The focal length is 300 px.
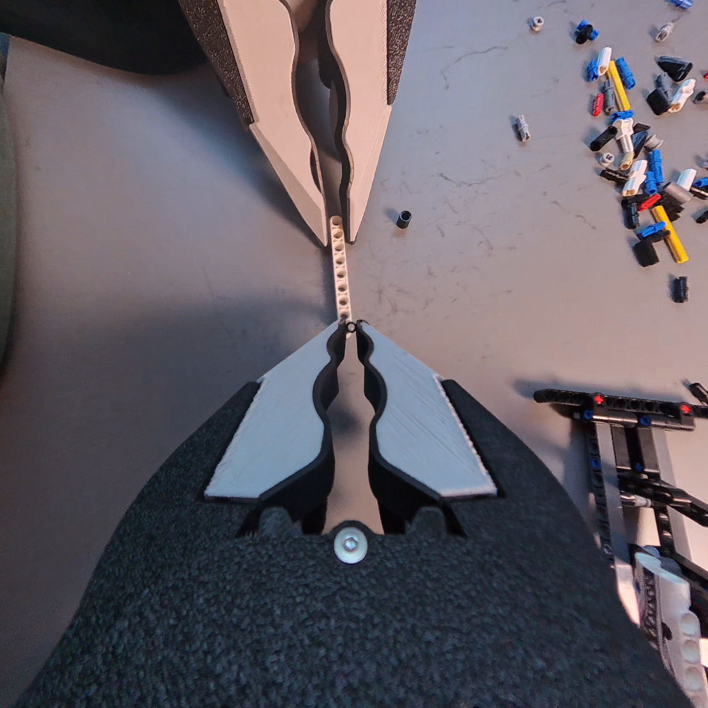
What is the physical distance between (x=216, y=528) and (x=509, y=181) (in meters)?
0.236

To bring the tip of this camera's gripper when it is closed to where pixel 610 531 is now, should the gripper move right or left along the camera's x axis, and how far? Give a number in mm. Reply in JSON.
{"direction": "right", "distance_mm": 126}

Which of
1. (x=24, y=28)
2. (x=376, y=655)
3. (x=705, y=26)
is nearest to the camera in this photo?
(x=376, y=655)

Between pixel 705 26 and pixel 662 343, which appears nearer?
pixel 662 343

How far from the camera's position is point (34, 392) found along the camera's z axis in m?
0.153

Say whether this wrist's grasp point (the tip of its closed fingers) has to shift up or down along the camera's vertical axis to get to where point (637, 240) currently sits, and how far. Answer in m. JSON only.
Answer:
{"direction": "up", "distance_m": 0.059}

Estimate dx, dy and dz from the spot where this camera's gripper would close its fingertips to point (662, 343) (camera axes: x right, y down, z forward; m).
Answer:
(0.188, 0.008, 0.028)

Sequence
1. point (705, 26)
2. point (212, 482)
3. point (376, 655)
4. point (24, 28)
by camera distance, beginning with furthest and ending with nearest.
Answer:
point (705, 26)
point (24, 28)
point (212, 482)
point (376, 655)

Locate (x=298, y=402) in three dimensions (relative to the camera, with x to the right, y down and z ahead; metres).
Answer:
(-0.016, 0.014, 0.087)

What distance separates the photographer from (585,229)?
0.191m

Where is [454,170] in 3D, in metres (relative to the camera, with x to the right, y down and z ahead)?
(0.065, -0.118, 0.191)

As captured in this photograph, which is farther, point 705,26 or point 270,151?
point 705,26

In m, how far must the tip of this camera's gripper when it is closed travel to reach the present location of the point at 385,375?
0.059

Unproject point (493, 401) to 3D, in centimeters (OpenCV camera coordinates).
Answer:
(7.9, 2.7, 16.9)

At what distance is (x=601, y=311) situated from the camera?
7.17 inches

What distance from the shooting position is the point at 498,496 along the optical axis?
6.4 centimetres

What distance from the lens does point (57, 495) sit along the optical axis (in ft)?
0.478

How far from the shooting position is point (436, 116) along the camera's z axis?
19.7cm

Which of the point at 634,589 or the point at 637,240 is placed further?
the point at 637,240

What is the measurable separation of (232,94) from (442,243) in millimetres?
127

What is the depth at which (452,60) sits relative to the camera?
0.205 metres

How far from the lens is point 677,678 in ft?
0.334

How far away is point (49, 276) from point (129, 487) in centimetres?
12.3

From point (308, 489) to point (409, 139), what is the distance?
0.216m

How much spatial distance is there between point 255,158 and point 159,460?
18.2 cm

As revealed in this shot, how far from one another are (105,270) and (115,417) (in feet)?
0.268

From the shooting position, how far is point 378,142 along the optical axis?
14.6 centimetres
